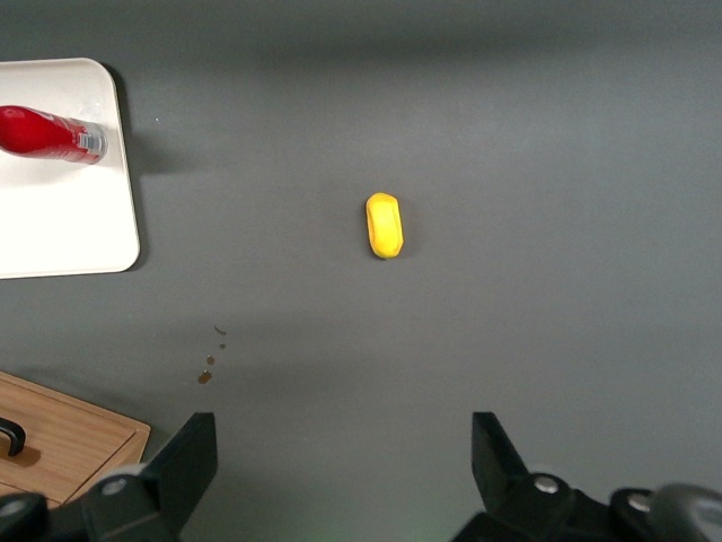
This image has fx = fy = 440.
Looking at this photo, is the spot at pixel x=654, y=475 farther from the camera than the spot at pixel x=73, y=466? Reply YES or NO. YES
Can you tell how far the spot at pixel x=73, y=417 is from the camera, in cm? Relative to the camera, the spot at pixel x=73, y=417 sits at a depth of 57.9 cm.
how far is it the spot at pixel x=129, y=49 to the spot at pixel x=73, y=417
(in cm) From the spot at pixel x=129, y=49 to the spot at pixel x=73, y=417 it is 48.5 cm.
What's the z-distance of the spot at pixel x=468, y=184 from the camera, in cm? From the look of it, the spot at pixel x=468, y=184 is 57.2 cm from the camera.
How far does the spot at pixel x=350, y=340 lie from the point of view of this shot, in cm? The camera sees the spot at pixel x=350, y=340 at a depth of 60.8 cm.
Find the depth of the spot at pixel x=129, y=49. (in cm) In camera coordinates, the spot at pixel x=129, y=49 has a depth of 53.6 cm.
